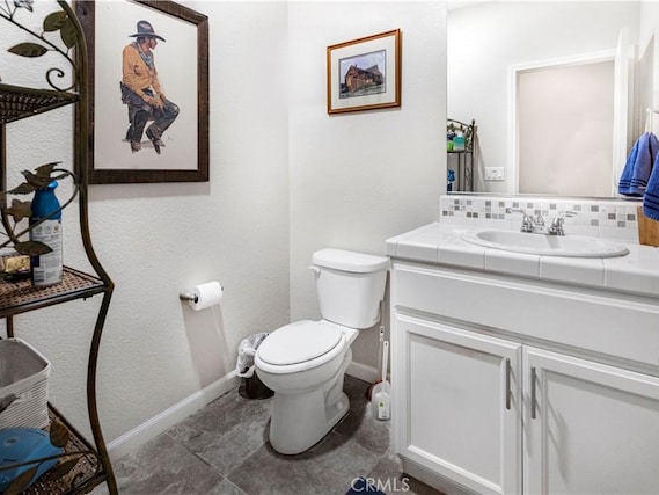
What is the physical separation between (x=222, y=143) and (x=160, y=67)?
430 mm

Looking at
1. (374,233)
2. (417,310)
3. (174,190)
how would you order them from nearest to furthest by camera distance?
(417,310)
(174,190)
(374,233)

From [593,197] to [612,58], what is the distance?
0.52m

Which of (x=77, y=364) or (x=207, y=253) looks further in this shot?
(x=207, y=253)

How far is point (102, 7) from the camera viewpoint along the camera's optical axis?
1456mm

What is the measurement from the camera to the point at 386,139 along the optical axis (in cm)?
205

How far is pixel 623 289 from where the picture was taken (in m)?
1.05

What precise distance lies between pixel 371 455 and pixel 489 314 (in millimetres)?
826

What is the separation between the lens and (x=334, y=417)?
186cm

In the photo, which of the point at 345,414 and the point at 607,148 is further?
the point at 345,414

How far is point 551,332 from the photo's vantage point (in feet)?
3.84

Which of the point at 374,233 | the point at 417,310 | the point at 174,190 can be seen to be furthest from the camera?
the point at 374,233

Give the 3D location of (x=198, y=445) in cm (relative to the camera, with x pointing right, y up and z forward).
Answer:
(-55, -84, 171)

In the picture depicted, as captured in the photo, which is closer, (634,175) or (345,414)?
(634,175)

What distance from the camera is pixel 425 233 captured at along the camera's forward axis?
1650 millimetres

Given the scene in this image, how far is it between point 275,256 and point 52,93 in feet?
5.19

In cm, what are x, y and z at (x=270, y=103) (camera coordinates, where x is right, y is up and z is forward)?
(-33, 79, 223)

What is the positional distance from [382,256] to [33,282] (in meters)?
1.50

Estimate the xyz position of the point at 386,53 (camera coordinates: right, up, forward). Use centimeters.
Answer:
(28, 95, 200)

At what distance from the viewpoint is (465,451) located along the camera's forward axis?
1367 millimetres

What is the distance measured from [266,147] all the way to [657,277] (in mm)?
1796

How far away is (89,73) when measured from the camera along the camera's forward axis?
143 cm

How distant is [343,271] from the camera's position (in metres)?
1.95
